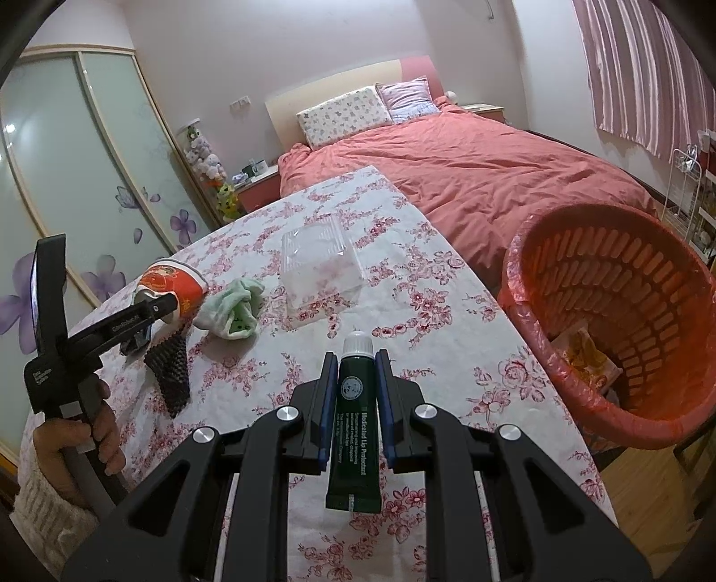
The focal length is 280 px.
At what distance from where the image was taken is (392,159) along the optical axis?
1252mm

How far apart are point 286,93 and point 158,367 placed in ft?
7.531

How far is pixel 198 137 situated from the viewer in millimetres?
1700

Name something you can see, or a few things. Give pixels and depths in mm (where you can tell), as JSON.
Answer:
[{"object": "red basket", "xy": [597, 412]}, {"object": "yellow wrapper", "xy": [586, 358], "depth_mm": 307}, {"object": "green lip-balm tube", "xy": [355, 417], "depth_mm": 93}]

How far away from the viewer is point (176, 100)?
5.016 feet

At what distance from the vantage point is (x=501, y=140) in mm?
1094

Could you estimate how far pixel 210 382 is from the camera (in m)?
0.201

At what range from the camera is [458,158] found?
104.2 centimetres

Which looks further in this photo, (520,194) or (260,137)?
(260,137)

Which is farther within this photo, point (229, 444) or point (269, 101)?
point (269, 101)

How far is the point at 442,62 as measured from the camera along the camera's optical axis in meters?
1.765

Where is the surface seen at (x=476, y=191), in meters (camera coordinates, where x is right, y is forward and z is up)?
(0.368, 0.756, 0.309)

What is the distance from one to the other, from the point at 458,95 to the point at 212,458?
287.5cm

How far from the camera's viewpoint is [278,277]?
0.281 metres

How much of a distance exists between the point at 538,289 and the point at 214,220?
8.426 ft

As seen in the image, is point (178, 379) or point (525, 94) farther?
point (525, 94)

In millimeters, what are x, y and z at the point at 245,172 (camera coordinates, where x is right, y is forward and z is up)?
(-932, 2022, 998)

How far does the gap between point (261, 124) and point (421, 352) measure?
94.33 inches
